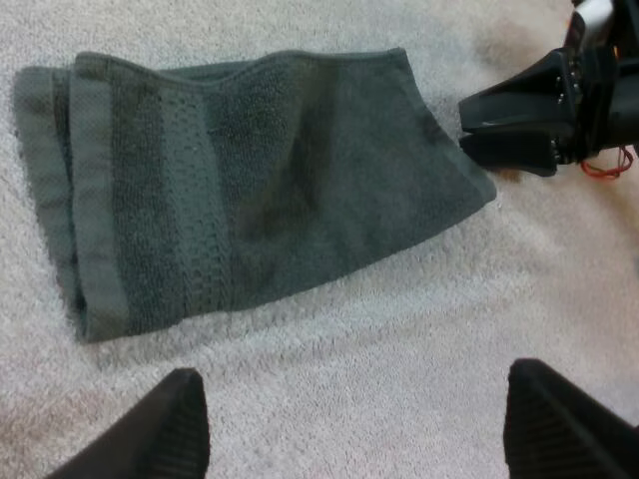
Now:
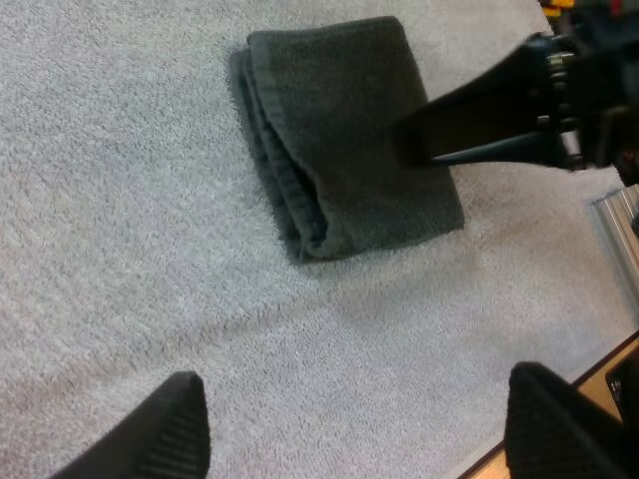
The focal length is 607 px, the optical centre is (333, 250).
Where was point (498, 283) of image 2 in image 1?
[546, 335]
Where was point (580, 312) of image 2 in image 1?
[626, 371]
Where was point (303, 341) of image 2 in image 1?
[354, 376]
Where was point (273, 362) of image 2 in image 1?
[324, 394]
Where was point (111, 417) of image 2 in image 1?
hidden
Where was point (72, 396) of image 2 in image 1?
hidden
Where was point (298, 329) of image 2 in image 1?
[349, 364]
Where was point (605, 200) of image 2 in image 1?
out of view
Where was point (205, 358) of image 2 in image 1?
[262, 384]
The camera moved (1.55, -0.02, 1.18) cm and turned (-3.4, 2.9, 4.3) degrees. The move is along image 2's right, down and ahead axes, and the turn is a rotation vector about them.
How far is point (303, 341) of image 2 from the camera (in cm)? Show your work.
Same point in image 1: (354, 376)
Lens distortion: small
With the camera's turn undone = (354, 376) rotated by (3.4, -2.9, -4.3) degrees = (331, 338)
Parallax in x = 331 − 303 = 28 px
Pixels from centre = 331 − 333 = -2 px
Depth = (focal length × move right − pixels from centre × move ahead) ÷ parallax = (607 × 1.55 − (-2) × 1.18) ÷ 28 = (940.85 − (-2.36)) ÷ 28 = 943.21 ÷ 28 = 33.7 cm
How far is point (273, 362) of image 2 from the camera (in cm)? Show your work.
Same point in image 1: (324, 394)
Lens distortion: small
With the camera's turn undone = (324, 394) rotated by (3.4, -2.9, -4.3) degrees = (303, 358)
Parallax in x = 303 − 273 = 30 px
Pixels from centre = 303 − 333 = -30 px
Depth = (focal length × move right − pixels from centre × move ahead) ÷ parallax = (607 × 1.55 − (-30) × 1.18) ÷ 30 = (940.85 − (-35.4)) ÷ 30 = 976.25 ÷ 30 = 32.5 cm
